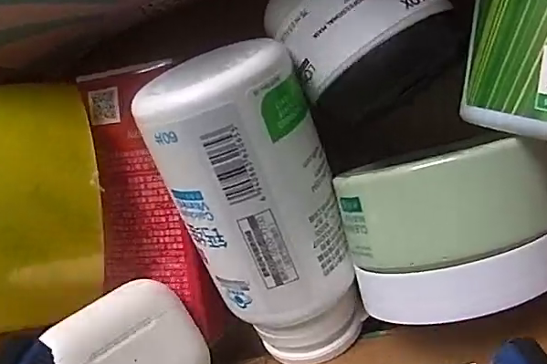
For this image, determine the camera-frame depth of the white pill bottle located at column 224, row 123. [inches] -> It's 5.7 inches away.
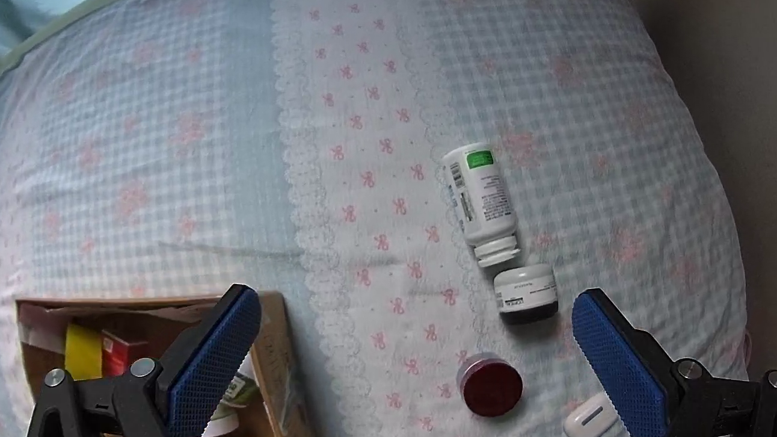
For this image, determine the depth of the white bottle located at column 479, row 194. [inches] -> It's 12.1 inches away.
